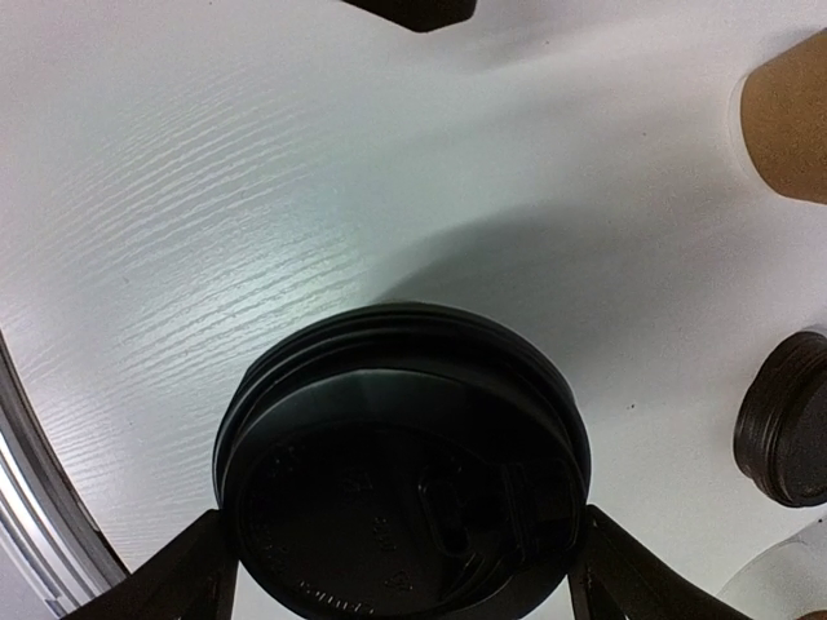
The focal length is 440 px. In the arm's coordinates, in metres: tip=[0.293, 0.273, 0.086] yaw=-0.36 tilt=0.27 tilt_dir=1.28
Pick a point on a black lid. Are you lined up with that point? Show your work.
Black lid: at (403, 446)
Spot straight below the gripper: (401, 537)
Offset right in the picture ≈ 0.001 m
Offset up in the picture ≈ 0.029 m
Picture right, in the arm's axes = (cos(yaw), sin(yaw)) = (cos(-0.36), sin(-0.36)) = (0.936, -0.352)
Picture up, in the arm's axes = (-sin(yaw), cos(yaw)) = (0.352, 0.936)
Move = offset right × picture right + offset up × picture up = 0.001 × (0.936, -0.352) + 0.029 × (0.352, 0.936) = (0.011, 0.027) m
New position = tip + move = (0.293, 0.273) + (0.011, 0.027) = (0.304, 0.300) m
Length of the move = √(0.011² + 0.027²) = 0.029 m
Lined up (within 0.02 m)? 0.029 ≥ 0.02, so no
